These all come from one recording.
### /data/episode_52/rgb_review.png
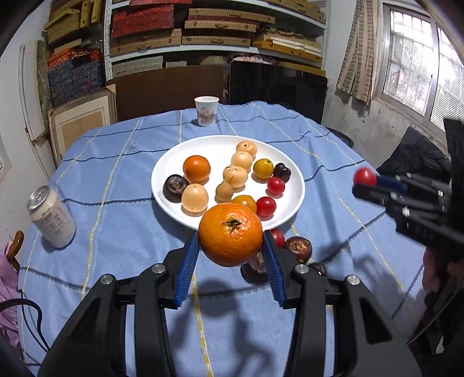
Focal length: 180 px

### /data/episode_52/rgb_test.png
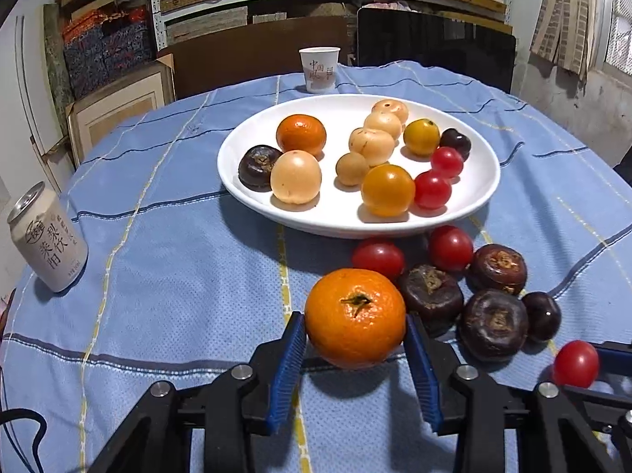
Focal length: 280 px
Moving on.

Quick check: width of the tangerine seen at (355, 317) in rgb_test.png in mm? Maybe 42 millimetres.
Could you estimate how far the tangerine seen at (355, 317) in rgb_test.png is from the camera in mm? About 103 millimetres from the camera.
